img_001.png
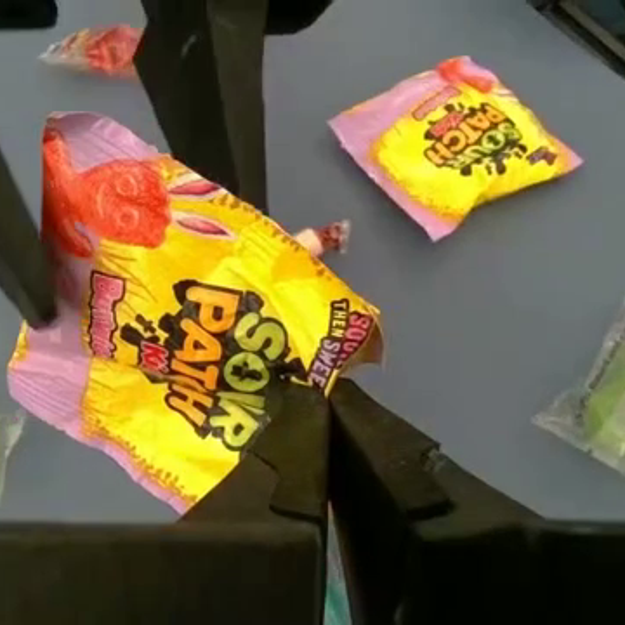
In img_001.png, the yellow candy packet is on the right.
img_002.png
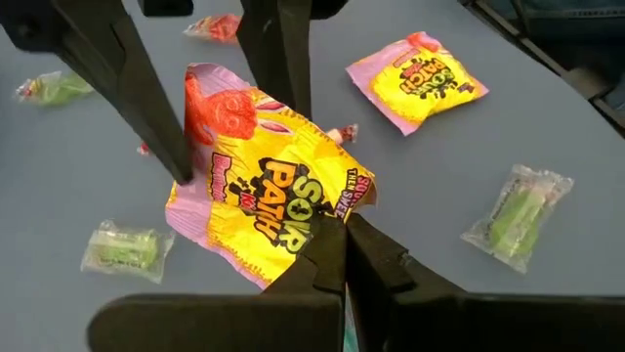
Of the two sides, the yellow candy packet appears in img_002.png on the right.
